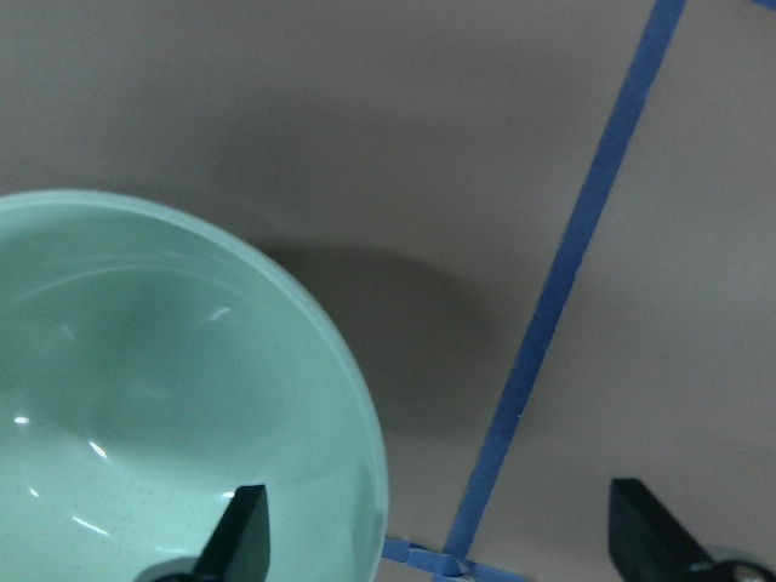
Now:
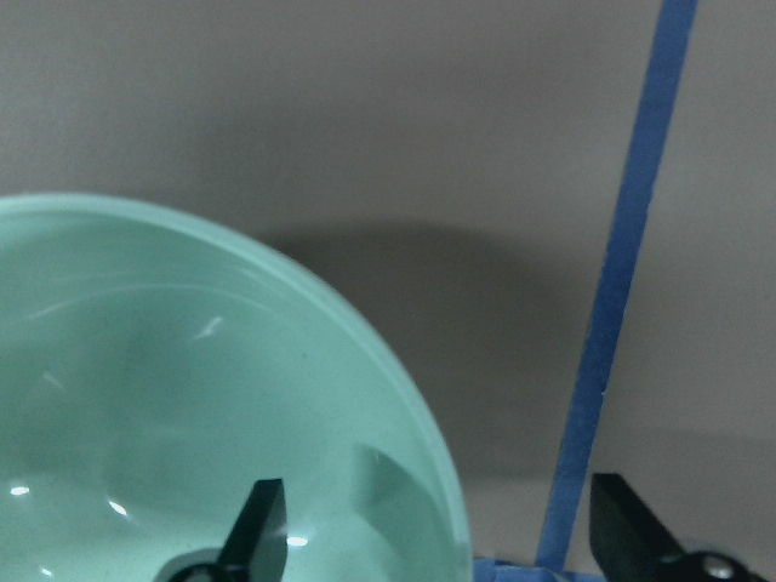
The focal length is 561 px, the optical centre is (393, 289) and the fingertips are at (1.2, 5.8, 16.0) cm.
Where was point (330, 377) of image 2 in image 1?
[294, 368]
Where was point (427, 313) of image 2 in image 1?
[385, 326]
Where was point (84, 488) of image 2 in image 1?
[69, 428]
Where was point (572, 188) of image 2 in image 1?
[522, 236]
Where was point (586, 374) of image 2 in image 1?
[507, 397]
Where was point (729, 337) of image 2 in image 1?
[633, 377]
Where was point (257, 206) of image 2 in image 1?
[260, 212]
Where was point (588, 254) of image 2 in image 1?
[525, 295]
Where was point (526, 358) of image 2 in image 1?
[461, 376]
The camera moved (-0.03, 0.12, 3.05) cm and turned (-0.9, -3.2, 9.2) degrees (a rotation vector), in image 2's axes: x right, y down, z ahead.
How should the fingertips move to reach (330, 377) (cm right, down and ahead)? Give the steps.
Same point in image 1: (294, 368)
Lens distortion: small
Corrected for the turn = (294, 368) rotated by (0.9, 3.2, -9.2) degrees = (339, 371)
Parallax in x = 339 - 330 = 9 px, too small to triangulate
Depth: about 17.7 cm
Right of the camera = (x - centre x) * depth / focal length = (330 - 393) * 17.7 / 561 = -2.0 cm
Down from the camera = (y - centre y) * depth / focal length = (377 - 289) * 17.7 / 561 = 2.8 cm
From the fingertips = (right, down, depth) - fingertips = (-2.0, 2.8, 17.7) - (1.2, 5.8, 16.0) = (-3.2, -3.0, 1.7) cm
Between the fingers? no
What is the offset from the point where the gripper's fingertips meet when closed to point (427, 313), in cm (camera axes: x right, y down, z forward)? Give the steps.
Same point in image 1: (385, 326)
Lens distortion: small
Corrected for the turn = (385, 326) rotated by (0.9, 3.2, -9.2) degrees = (422, 316)
Parallax in x = 422 - 427 = -5 px, too small to triangulate
Depth: about 17.2 cm
Right of the camera = (x - centre x) * depth / focal length = (427 - 393) * 17.2 / 561 = 1.0 cm
Down from the camera = (y - centre y) * depth / focal length = (313 - 289) * 17.2 / 561 = 0.7 cm
From the fingertips = (right, down, depth) - fingertips = (1.0, 0.7, 17.2) - (1.2, 5.8, 16.0) = (-0.2, -5.1, 1.2) cm
Between the fingers? no
